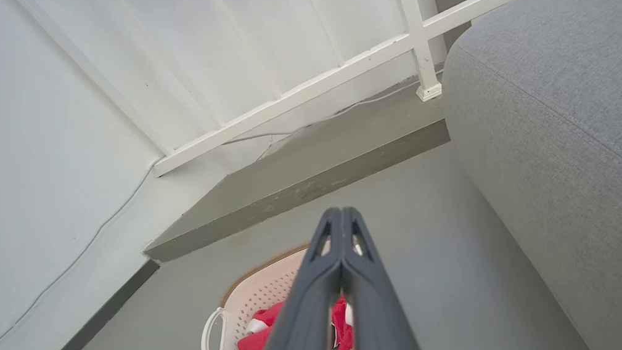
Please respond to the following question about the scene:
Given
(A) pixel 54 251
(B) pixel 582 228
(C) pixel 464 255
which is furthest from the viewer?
(A) pixel 54 251

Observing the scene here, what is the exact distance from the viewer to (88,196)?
885mm

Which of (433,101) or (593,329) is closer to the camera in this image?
(593,329)

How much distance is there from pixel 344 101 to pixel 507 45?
2.560 feet

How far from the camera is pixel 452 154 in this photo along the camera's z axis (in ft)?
2.461

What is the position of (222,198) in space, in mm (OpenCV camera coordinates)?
(-294, 80, 1022)

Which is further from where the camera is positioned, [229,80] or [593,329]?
[229,80]

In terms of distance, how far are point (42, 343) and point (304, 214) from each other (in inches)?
33.26

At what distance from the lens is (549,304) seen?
407 mm

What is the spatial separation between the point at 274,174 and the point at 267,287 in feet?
1.464

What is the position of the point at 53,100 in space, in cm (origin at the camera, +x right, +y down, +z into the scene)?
(-66.9, -19.3, 80.9)

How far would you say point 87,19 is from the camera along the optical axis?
83.2cm

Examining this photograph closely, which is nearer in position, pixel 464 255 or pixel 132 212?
pixel 464 255

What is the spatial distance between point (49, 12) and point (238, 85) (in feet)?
1.692

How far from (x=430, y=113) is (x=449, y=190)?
25.2cm

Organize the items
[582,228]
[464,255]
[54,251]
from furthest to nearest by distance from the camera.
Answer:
1. [54,251]
2. [464,255]
3. [582,228]

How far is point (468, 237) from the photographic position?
0.558 meters

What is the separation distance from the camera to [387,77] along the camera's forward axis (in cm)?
108.1

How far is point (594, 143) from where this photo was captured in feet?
0.735

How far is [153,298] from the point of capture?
91.9 centimetres

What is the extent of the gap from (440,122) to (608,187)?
59.4 cm

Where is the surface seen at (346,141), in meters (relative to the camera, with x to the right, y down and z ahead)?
(0.112, -0.102, 0.913)

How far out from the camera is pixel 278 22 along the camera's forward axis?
1.002 metres
